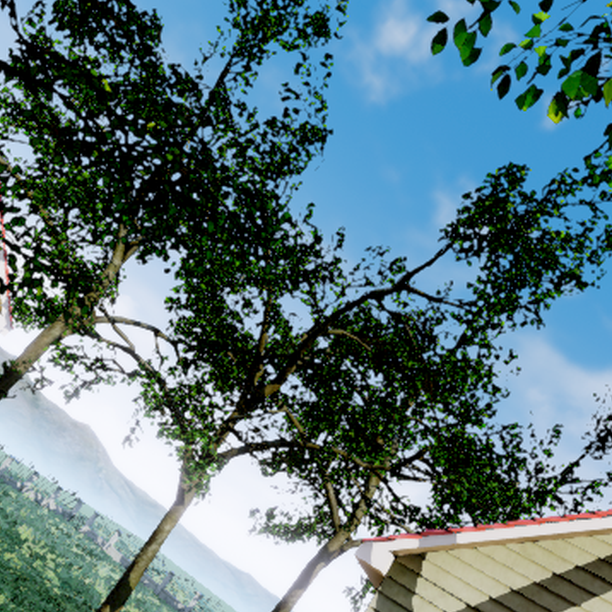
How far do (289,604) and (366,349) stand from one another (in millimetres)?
13478

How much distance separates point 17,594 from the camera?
19.4 meters

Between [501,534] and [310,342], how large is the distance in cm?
1657

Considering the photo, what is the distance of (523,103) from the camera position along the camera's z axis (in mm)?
6484

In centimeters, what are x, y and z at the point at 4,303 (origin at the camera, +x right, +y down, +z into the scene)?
(-678, 5, 1279)

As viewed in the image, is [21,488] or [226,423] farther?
[21,488]

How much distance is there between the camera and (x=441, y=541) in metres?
7.62

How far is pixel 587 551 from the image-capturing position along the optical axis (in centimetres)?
728

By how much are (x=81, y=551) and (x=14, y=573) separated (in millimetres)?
16782

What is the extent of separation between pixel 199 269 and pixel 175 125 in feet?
8.51

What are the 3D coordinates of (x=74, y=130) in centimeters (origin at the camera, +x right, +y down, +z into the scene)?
(-207, -153, 526)

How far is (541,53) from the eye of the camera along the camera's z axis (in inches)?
259

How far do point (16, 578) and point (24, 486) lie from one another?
2583 cm

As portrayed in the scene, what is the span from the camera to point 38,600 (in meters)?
19.8

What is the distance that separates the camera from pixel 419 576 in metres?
7.62

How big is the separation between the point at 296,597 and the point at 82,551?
1929cm

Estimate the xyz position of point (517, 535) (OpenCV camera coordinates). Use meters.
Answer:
(3.05, 3.33, 7.41)

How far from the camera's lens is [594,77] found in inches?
183

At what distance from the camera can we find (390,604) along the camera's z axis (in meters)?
7.48
